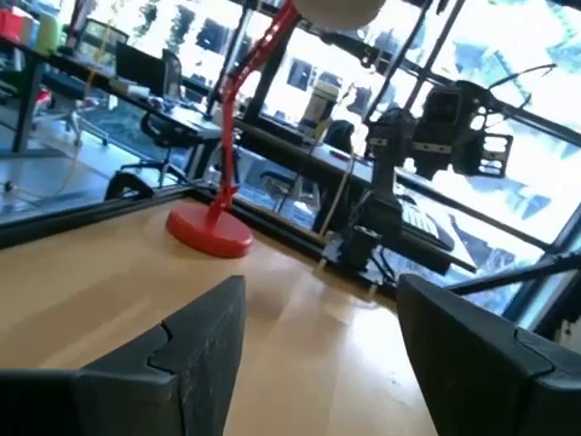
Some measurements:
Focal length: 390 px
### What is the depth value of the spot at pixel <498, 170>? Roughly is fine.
~51 cm

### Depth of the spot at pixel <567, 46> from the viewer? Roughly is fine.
~294 cm

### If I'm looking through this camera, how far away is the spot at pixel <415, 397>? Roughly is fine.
~49 cm

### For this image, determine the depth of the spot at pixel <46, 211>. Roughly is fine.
~48 cm

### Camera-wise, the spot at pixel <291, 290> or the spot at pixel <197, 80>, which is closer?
the spot at pixel <291, 290>

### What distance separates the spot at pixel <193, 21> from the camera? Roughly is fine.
~333 cm

